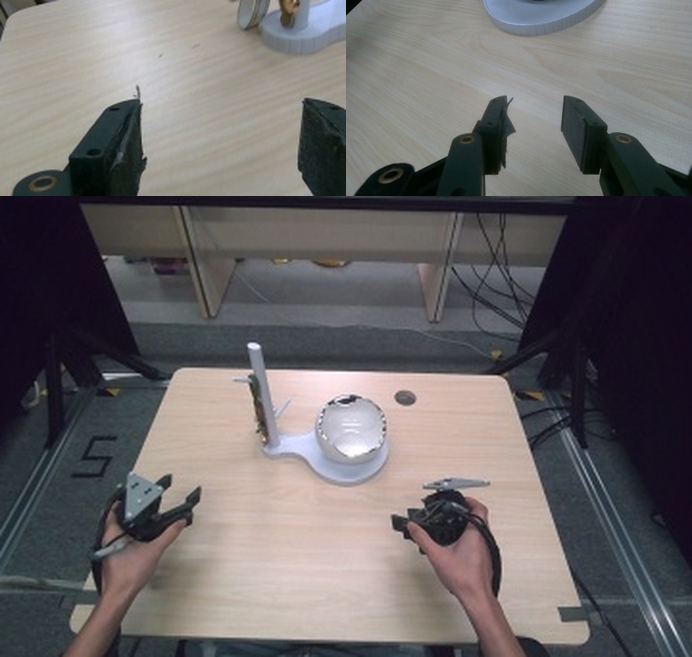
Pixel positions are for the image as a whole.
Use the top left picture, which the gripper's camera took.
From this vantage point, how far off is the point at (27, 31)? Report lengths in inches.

14.6in

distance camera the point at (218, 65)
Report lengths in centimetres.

27.0cm

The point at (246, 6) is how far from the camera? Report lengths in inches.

11.2in

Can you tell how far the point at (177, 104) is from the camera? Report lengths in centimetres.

23.8cm

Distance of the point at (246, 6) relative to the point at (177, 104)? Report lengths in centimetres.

11.7cm

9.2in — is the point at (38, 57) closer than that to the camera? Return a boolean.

false

